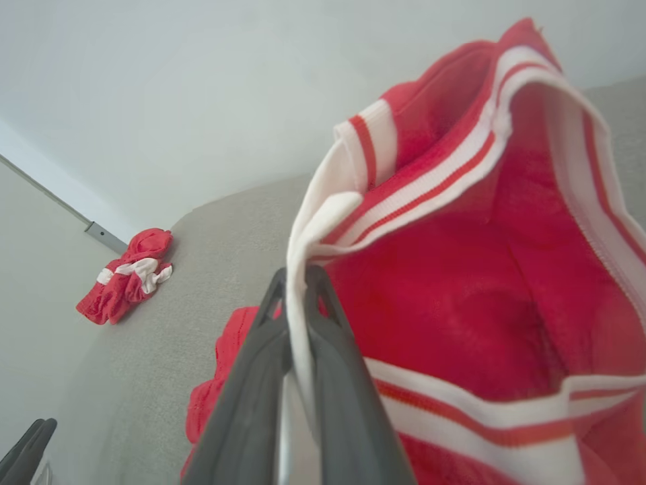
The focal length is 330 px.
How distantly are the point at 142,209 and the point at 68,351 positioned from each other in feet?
1.613

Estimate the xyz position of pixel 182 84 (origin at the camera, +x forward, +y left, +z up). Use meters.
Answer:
(0.627, 0.265, 0.297)

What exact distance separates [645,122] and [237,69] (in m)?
0.538

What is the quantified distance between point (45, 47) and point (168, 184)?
0.364 m

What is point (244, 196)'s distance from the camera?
573 mm

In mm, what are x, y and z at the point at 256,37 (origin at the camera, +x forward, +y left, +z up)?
(516, 102, 311)

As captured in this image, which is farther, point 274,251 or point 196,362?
point 274,251

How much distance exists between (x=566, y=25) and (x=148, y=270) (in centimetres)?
62.3

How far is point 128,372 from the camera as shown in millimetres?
401

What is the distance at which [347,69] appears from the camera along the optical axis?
19.95 inches

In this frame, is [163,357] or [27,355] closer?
[163,357]

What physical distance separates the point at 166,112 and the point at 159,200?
33.4 cm

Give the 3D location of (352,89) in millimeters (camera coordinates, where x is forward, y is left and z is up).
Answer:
(528, -46, 235)

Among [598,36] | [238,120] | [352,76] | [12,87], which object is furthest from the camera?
[12,87]

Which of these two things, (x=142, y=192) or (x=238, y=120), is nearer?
(x=238, y=120)

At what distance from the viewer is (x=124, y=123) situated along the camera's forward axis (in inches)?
29.72

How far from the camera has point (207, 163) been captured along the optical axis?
2.509ft

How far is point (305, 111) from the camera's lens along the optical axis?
1.909 feet

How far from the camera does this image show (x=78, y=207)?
102.7 cm

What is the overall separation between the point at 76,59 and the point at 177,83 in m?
0.239

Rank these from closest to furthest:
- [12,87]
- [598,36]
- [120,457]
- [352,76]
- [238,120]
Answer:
[120,457] → [598,36] → [352,76] → [238,120] → [12,87]

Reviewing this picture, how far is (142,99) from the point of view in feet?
2.242

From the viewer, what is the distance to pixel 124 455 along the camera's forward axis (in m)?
0.320
